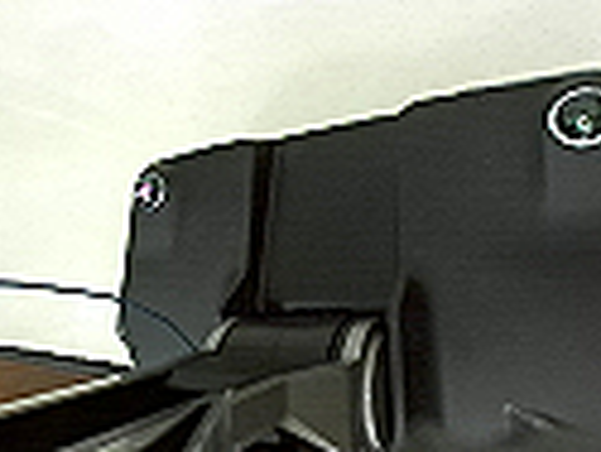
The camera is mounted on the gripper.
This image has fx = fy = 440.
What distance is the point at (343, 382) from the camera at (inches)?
roughly 13.5 in
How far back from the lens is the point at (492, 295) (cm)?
roughly 40.2 cm
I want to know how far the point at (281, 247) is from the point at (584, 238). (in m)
roughly 0.328 m
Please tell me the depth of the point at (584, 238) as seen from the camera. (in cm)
roughly 38.1 cm
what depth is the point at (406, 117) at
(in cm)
roughly 47.0 cm
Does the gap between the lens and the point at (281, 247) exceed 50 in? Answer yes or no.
no
